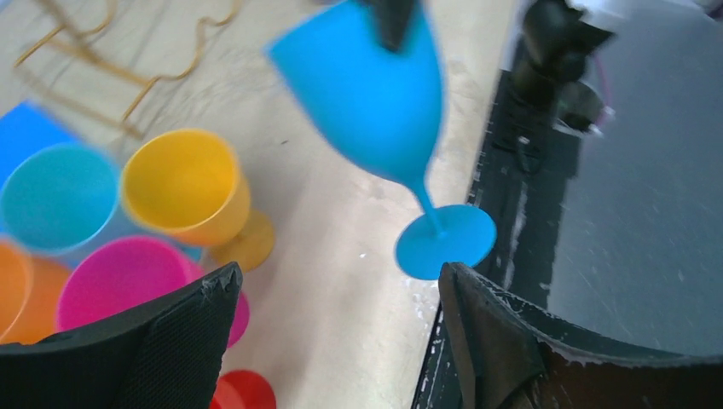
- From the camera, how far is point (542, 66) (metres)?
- roughly 0.409 metres
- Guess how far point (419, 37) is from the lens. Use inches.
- roughly 6.5 inches
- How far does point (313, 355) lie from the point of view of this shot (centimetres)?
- roughly 38.2 centimetres
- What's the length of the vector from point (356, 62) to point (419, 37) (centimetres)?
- roughly 3.2 centimetres
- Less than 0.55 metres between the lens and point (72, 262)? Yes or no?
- yes
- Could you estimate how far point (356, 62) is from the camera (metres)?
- roughly 0.161 metres
